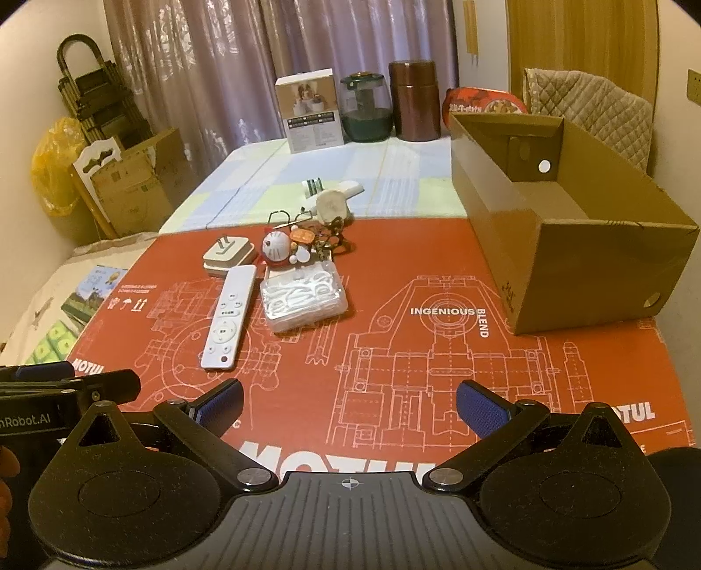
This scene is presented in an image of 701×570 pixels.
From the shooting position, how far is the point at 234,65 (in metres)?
1.30

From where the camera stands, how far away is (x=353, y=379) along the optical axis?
296mm

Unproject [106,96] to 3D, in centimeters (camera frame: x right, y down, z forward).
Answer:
(-143.6, -123.7, 124.9)

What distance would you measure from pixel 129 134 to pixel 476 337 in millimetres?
2154

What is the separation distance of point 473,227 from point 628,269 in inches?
9.04

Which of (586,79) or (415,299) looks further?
(586,79)

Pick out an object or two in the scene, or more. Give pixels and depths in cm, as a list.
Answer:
- white carton [312,113]: 66.2 cm
- brown canister [414,101]: 62.2 cm
- white remote [228,317]: 35.7 cm
- white plug adapter [228,259]: 41.6 cm
- red mat [438,351]: 30.2 cm
- Doraemon keychain [277,249]: 40.1 cm

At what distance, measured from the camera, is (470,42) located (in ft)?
2.67

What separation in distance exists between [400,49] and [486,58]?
0.62m

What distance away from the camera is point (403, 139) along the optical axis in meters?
0.70

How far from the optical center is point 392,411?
0.880ft

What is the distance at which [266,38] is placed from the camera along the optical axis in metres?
1.17

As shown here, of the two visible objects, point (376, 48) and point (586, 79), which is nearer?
point (586, 79)

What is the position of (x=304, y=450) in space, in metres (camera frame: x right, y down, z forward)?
(-0.036, 0.121, 0.253)

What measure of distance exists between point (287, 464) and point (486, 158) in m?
0.35

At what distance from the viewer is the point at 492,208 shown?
31.6cm

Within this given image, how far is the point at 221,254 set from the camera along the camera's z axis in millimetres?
425

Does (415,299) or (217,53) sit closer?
(415,299)
